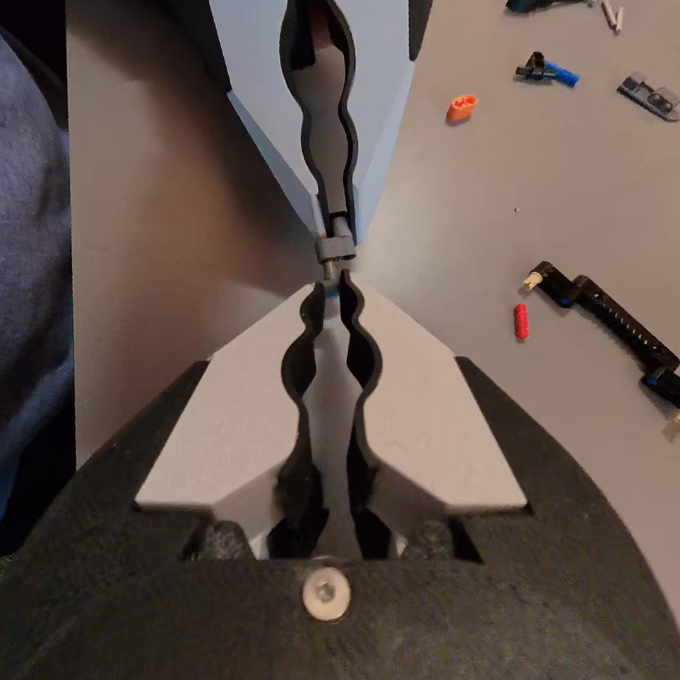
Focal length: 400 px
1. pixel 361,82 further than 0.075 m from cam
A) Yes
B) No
A
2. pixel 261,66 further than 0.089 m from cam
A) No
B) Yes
B
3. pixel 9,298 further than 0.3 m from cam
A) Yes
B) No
B
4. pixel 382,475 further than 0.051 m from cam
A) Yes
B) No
A
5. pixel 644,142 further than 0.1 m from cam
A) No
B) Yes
B
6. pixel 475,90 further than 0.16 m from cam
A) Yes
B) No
A
